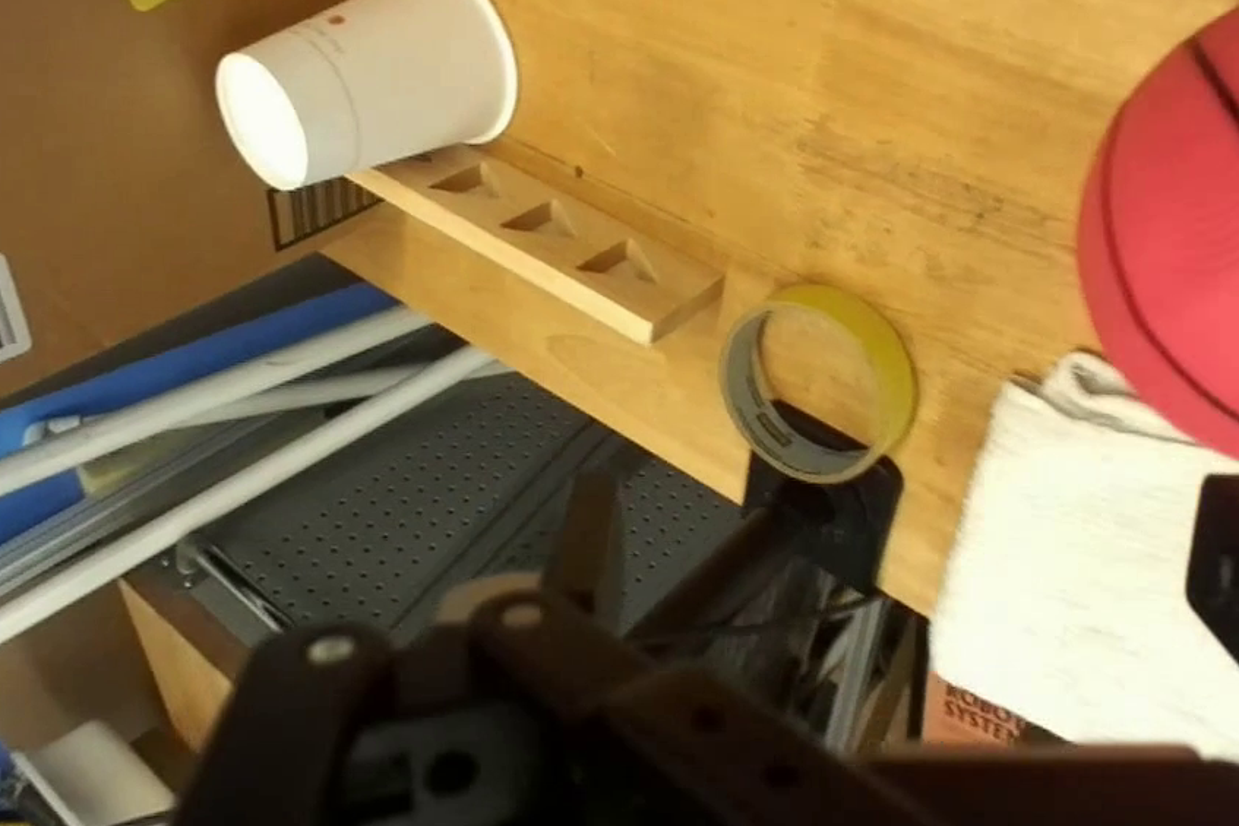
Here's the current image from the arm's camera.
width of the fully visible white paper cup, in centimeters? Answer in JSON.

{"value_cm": 6.9}

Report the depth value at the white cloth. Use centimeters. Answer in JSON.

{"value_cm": 44.3}

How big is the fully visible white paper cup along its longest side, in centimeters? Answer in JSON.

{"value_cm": 12.9}

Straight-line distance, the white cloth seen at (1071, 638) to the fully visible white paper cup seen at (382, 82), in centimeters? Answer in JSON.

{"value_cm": 37.3}

